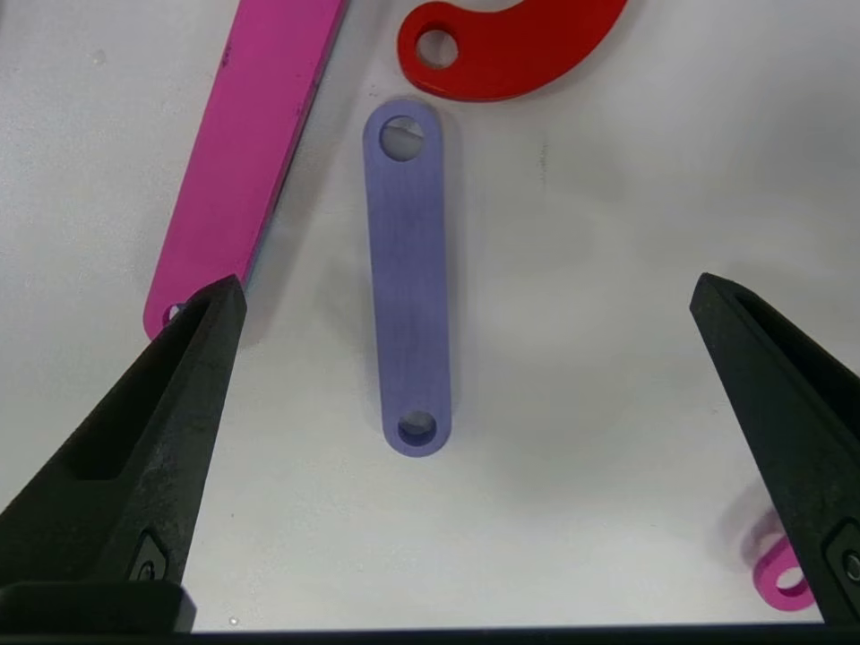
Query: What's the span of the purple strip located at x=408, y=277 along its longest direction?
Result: ~0.090 meters
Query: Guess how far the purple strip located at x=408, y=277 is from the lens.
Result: ~0.142 meters
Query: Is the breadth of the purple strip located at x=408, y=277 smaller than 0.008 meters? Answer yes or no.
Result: no
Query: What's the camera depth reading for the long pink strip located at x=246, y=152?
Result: ~0.129 meters
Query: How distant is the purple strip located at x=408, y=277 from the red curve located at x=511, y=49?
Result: ~0.057 meters
